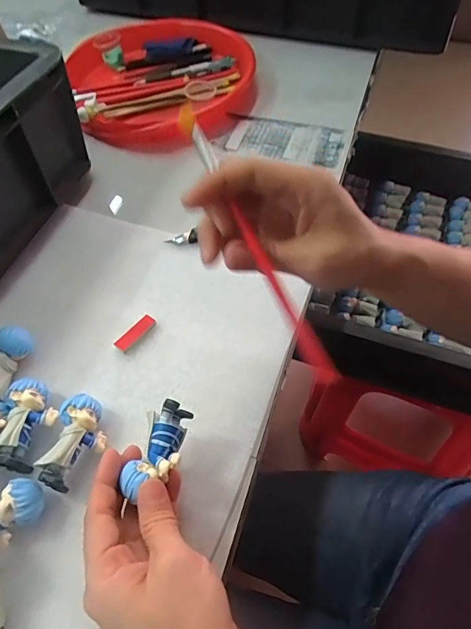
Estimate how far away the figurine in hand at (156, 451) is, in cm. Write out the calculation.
Edge pixels: (179, 405), (122, 517)
Physical size parallel to the image plane ≈ 7.7 cm
Size in pixels = √((179 − 122)² + (517 − 405)²) = 126 px
Focal length ≈ 440 px
Depth = focal length × physical size ÷ size in pixels = 440 × 7.7 ÷ 126 = 26.9 cm
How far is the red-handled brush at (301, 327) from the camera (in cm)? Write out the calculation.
Edge pixels: (179, 111), (330, 383)
Physical size parallel to the image plane ≈ 16.7 cm
Size in pixels = √((330 − 179)² + (383 − 111)²) = 311 px
Depth = focal length × physical size ÷ size in pixels = 440 × 16.7 ÷ 311 = 23.6 cm
